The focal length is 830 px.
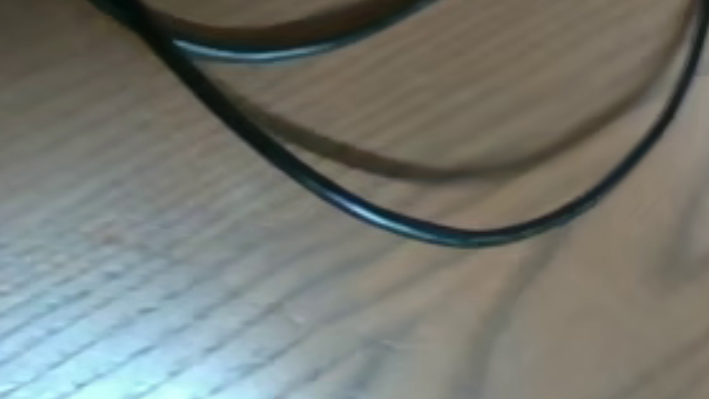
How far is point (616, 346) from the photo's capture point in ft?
0.858

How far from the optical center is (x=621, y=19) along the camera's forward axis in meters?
0.250

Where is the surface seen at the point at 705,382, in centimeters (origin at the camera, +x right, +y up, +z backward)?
(12.6, -6.6, -28.5)

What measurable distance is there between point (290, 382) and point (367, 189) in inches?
2.05

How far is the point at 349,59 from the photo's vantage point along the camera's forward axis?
0.208 metres

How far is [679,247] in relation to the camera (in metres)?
0.272

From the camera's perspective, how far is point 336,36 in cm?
20.3

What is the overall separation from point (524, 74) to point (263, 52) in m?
0.080

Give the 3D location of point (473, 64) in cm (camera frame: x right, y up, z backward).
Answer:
(3.3, 3.7, -22.5)

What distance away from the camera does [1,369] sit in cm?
17.8

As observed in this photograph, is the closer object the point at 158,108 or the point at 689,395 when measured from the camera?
the point at 158,108

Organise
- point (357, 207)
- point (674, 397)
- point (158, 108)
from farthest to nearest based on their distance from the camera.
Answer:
point (674, 397), point (357, 207), point (158, 108)

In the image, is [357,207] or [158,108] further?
[357,207]

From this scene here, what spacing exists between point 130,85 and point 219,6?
27mm

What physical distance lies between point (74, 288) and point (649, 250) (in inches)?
6.97

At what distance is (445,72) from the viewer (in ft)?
0.727

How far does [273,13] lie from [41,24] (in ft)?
0.165

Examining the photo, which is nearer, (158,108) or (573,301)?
(158,108)

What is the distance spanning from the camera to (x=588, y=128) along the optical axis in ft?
0.812

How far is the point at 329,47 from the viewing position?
0.203m

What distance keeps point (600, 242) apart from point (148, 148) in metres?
0.142

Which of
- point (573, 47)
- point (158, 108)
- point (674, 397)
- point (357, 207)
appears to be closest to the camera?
point (158, 108)

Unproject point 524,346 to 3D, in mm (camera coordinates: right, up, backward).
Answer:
(51, -44, -243)
